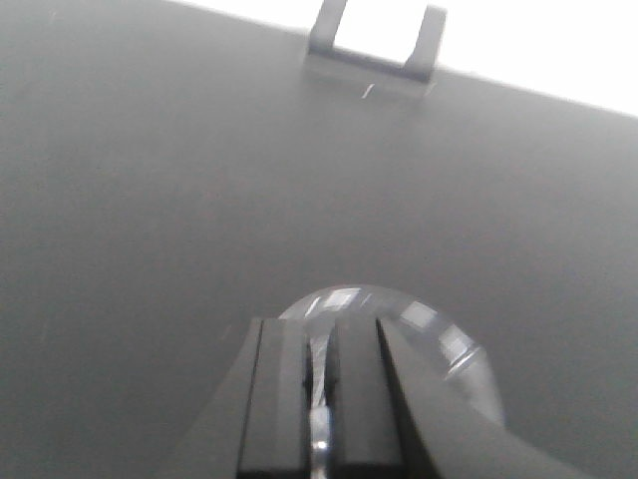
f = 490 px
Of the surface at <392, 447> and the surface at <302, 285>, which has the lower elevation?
surface at <302, 285>

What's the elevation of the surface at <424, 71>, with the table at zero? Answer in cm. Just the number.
2.3

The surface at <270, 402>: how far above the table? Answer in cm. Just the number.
15.4

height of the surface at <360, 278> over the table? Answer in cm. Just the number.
0.0

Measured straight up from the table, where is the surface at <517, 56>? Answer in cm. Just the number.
3.9

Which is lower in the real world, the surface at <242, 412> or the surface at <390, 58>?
surface at <390, 58>

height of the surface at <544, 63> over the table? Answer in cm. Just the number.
3.8

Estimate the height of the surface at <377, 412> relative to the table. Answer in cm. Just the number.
15.4

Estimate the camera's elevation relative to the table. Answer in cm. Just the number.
23.0

